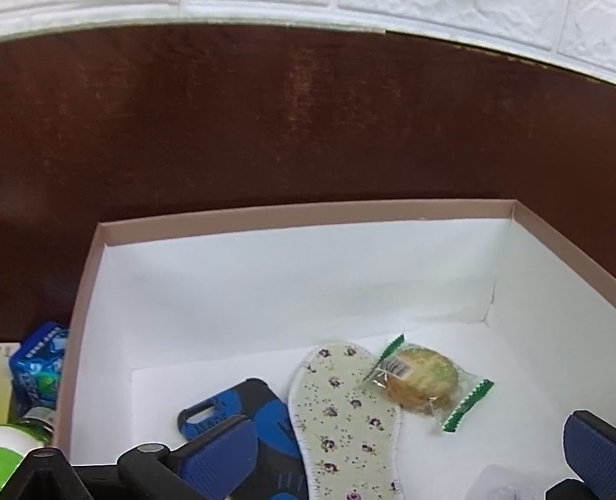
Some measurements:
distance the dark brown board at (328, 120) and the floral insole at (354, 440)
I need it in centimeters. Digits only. 19.9
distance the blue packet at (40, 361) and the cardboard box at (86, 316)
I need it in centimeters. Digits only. 8.6
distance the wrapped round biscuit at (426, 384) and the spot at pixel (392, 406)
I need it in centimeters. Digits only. 2.7
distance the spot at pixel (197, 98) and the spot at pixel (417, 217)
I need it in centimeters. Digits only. 16.9
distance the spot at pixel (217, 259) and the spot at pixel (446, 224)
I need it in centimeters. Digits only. 16.4
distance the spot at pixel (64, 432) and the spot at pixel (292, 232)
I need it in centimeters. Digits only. 19.7
